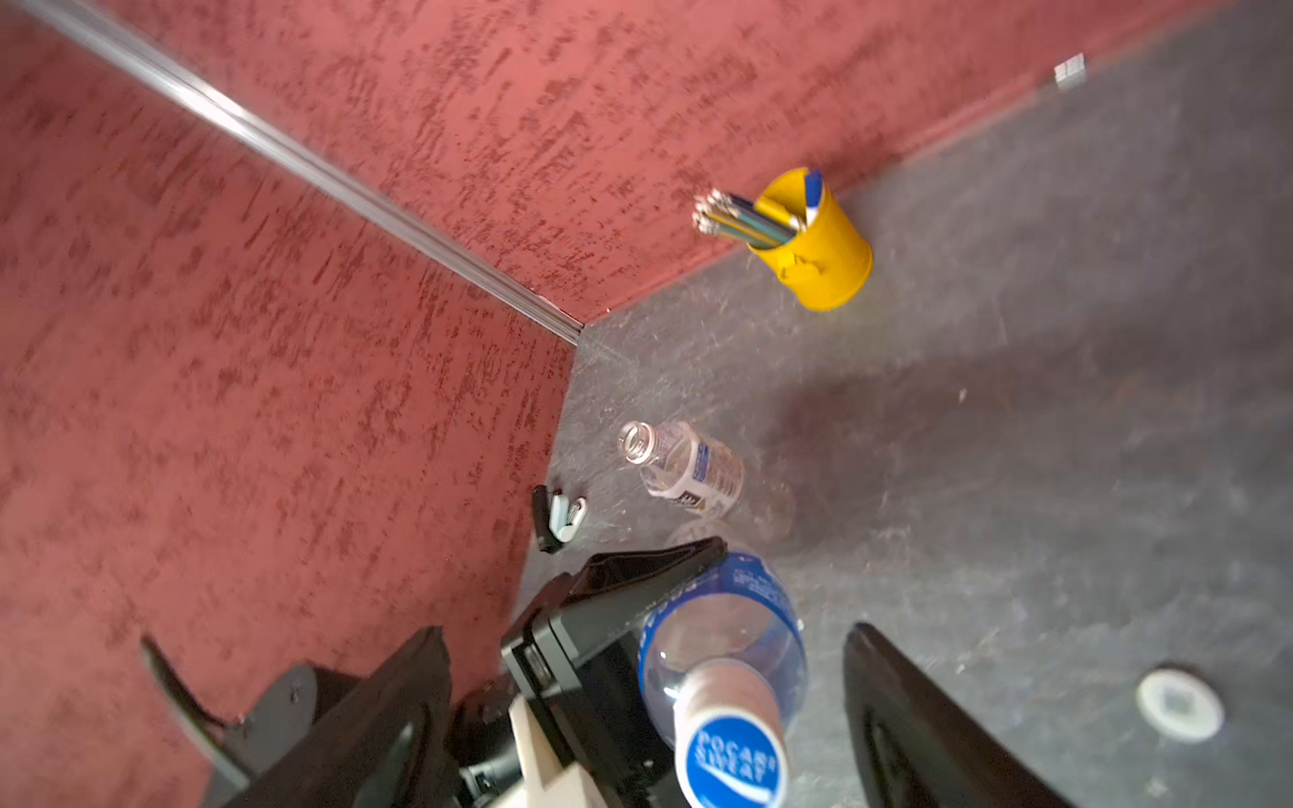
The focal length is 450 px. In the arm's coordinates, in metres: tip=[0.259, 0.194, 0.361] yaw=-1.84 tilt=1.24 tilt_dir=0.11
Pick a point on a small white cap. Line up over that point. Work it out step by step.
Small white cap: pixel (729, 753)
Where the gripper would land: (1040, 711)
Offset right in the picture ≈ -0.012 m
Offset up in the picture ≈ -0.017 m
Picture right, in the arm's axes = (cos(yaw), sin(yaw)) = (cos(-1.84), sin(-1.84)) = (-0.266, -0.964)
Picture up, in the arm's axes = (-sin(yaw), cos(yaw)) = (0.964, -0.266)
Move = offset right × picture right + offset up × picture up = -0.012 × (-0.266, -0.964) + (-0.017) × (0.964, -0.266) = (-0.013, 0.016) m
Goal = tip + move = (0.259, 0.194) + (-0.013, 0.016) = (0.246, 0.210) m
Length of the move = √((-0.013)² + 0.016²) = 0.021 m
Already lined up (within 0.02 m)? 0.021 ≥ 0.02, so no
